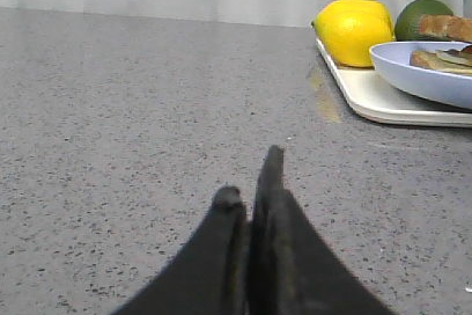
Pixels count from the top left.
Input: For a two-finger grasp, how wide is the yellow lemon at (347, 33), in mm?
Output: 75 millimeters
